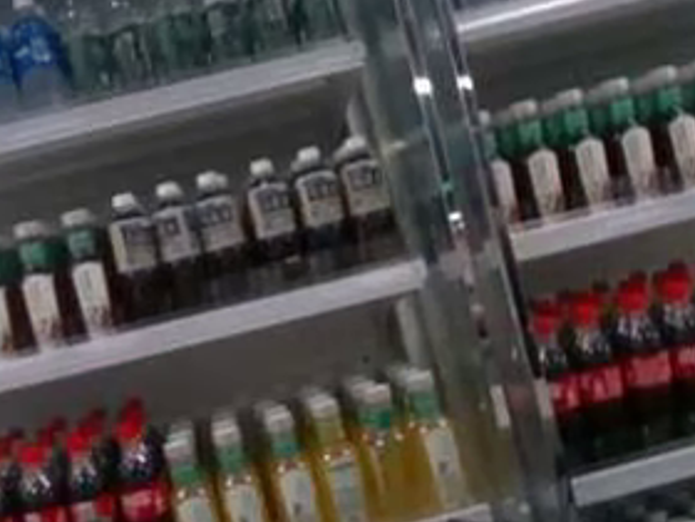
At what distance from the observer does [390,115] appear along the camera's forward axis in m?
1.209

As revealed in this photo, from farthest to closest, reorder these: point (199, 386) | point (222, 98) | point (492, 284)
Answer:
point (199, 386), point (222, 98), point (492, 284)

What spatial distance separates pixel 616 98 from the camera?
133.4cm

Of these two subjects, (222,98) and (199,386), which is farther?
(199,386)

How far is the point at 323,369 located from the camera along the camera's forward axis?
147.8 cm

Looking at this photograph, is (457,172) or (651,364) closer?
(457,172)

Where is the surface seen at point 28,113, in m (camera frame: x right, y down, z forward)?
(-0.483, -0.224, 1.207)

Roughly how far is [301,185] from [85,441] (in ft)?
1.592

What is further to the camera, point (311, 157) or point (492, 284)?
point (311, 157)

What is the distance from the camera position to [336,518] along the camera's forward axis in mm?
1141

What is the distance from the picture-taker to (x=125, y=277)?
46.07 inches

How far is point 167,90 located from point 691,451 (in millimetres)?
911

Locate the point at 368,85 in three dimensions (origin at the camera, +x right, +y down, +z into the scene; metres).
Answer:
(0.025, -0.255, 1.252)

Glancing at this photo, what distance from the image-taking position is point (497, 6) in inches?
51.77

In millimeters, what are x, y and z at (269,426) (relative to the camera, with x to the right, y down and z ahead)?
(-113, 235, 1150)

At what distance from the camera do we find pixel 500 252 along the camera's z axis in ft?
3.605

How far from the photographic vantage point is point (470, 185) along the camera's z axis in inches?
43.86

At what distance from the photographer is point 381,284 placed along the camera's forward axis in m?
1.177

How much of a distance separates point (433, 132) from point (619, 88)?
1.248 feet

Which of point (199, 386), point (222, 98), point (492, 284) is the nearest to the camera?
point (492, 284)

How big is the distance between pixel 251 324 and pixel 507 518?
43.9cm

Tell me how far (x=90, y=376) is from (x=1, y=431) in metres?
0.195

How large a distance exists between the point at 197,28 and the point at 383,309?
1.954 ft
